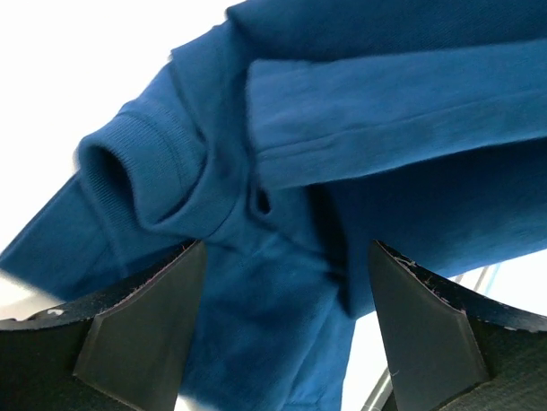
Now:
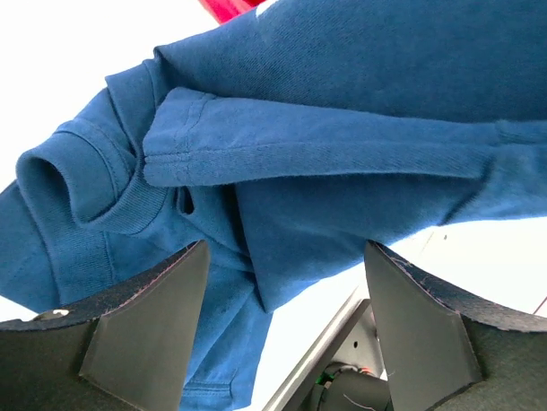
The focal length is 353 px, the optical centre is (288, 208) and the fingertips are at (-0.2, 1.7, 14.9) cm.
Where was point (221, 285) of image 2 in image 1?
[305, 289]
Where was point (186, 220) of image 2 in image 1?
[259, 220]
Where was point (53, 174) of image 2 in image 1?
[115, 166]
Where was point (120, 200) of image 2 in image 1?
[191, 197]
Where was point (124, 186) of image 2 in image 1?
[193, 180]
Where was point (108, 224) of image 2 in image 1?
[178, 226]
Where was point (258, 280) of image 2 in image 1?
[350, 282]
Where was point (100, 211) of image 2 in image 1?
[169, 210]
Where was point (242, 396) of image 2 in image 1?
out of view
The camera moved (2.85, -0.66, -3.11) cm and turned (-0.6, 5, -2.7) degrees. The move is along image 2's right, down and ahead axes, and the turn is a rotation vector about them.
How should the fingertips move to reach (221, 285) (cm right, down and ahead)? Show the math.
In image 1: (305, 289)
Lens distortion: small
Without the rotation = (305, 289) rotated by (0.6, -5, 2.7) degrees = (270, 285)
Disparity in x = 270 − 221 = 49 px
Pixels from centre = 270 − 288 = -18 px
Depth = (focal length × move right − pixels from centre × move ahead) ÷ disparity = (353 × 2.85 − (-18) × (-3.11)) ÷ 49 = (1006.05 − 55.98) ÷ 49 = 950.07 ÷ 49 = 19.4 cm
Right of the camera = (x − centre x) × depth ÷ focal length = (221 − 288) × 19.4 ÷ 353 = -3.7 cm
Down from the camera = (y − centre y) × depth ÷ focal length = (285 − 208) × 19.4 ÷ 353 = 4.2 cm
From the fingertips = (right, down, depth) − fingertips = (-3.7, 4.2, 19.4) − (-0.2, 1.7, 14.9) = (-3.5, 2.5, 4.5) cm
Between the fingers? no
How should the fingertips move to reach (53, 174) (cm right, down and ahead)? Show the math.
In image 1: (115, 166)
Lens distortion: small
Without the rotation = (115, 166) rotated by (0.6, -5, 2.7) degrees = (77, 151)
Disparity in x = 77 − 53 = 24 px
Pixels from centre = 77 − 288 = -211 px
Depth = (focal length × move right − pixels from centre × move ahead) ÷ disparity = (353 × 2.85 − (-211) × (-3.11)) ÷ 24 = (1006.05 − 656.21) ÷ 24 = 349.84 ÷ 24 = 14.6 cm
Right of the camera = (x − centre x) × depth ÷ focal length = (53 − 288) × 14.6 ÷ 353 = -9.7 cm
Down from the camera = (y − centre y) × depth ÷ focal length = (174 − 208) × 14.6 ÷ 353 = -1.4 cm
From the fingertips = (right, down, depth) − fingertips = (-9.7, -1.4, 14.6) − (-0.2, 1.7, 14.9) = (-9.5, -3.1, -0.3) cm
Between the fingers? no
